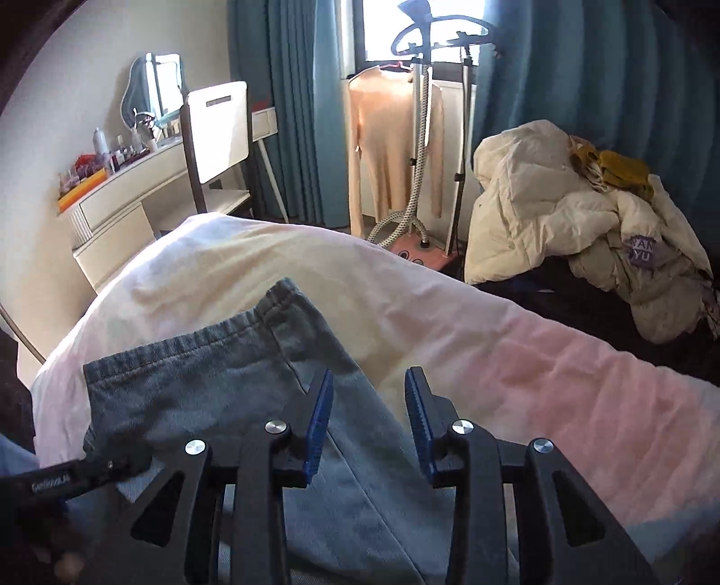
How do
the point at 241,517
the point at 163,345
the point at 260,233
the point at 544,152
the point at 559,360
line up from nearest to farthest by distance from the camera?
1. the point at 241,517
2. the point at 163,345
3. the point at 559,360
4. the point at 260,233
5. the point at 544,152

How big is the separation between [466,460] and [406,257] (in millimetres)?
1034

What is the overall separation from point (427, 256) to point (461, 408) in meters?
0.918

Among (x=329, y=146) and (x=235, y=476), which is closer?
(x=235, y=476)

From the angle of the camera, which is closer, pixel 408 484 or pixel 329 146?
pixel 408 484

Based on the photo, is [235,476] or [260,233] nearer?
[235,476]

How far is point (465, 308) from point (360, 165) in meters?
0.877

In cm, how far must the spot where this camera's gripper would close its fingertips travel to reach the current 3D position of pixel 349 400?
6.4

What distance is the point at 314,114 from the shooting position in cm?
107.5

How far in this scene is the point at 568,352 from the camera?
205mm

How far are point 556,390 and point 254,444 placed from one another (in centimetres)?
23.1

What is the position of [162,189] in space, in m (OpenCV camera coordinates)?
(-0.885, -0.489, 0.879)

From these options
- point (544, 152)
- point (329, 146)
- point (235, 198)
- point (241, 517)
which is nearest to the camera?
point (241, 517)

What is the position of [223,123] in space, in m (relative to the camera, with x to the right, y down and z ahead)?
(-0.515, -0.644, 0.742)

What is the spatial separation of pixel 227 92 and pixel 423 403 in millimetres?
1098

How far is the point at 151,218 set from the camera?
0.887 m

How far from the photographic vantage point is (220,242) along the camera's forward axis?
11.90 inches

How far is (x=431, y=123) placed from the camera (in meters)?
0.887

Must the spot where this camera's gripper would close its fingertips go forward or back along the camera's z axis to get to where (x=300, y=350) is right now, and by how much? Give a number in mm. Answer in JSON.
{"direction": "forward", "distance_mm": 72}

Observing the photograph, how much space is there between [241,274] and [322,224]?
133.6 cm

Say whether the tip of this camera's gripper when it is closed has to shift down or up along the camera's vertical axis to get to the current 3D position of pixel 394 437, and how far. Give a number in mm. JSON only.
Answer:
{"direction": "down", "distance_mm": 52}

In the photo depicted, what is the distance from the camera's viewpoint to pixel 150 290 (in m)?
0.259

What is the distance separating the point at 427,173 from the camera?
3.438ft

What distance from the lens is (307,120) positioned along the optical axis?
1.144m

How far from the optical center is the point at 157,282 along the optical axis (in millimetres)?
266

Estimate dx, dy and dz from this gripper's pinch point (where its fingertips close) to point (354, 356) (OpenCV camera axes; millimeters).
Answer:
(-10, 7, 87)

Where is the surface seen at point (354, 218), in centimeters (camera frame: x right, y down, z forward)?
(-4.6, -32.9, 104.1)
